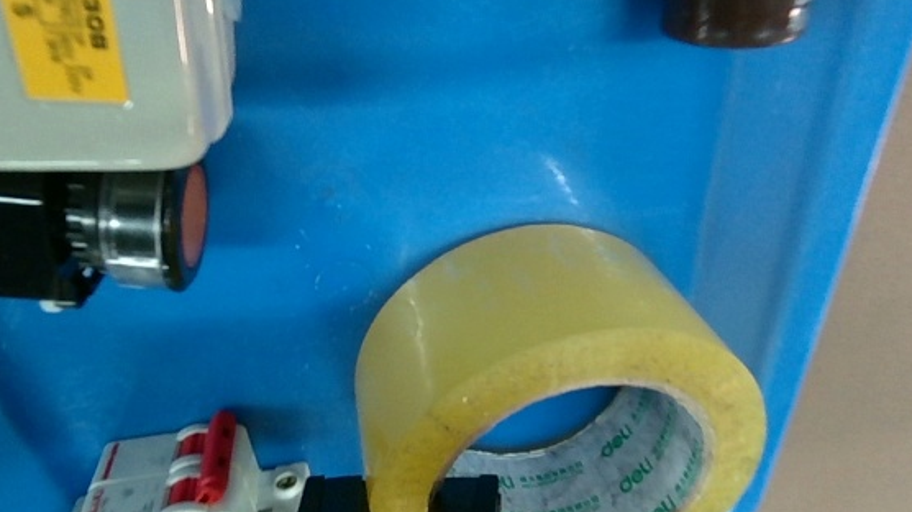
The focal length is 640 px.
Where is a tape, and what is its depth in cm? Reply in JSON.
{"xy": [525, 315], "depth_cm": 14.4}
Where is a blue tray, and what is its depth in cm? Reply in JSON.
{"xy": [460, 71], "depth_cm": 15.2}
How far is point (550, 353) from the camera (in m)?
0.14
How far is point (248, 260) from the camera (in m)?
0.17
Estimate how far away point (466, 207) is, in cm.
17.4
